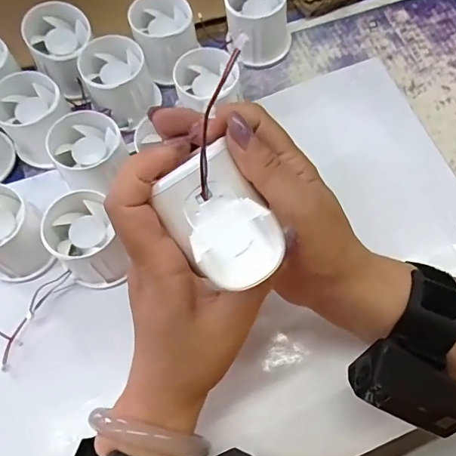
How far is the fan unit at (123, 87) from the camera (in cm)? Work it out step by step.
Edge pixels: (93, 39), (136, 125)
Real size ≈ 7.8 cm
Size in the image = √((136 − 93)² + (125 − 39)²) = 96 px
Focal length ≈ 450 px
Distance from the camera = focal length × real size / size in the image = 450 × 7.8 / 96 = 36.6 cm
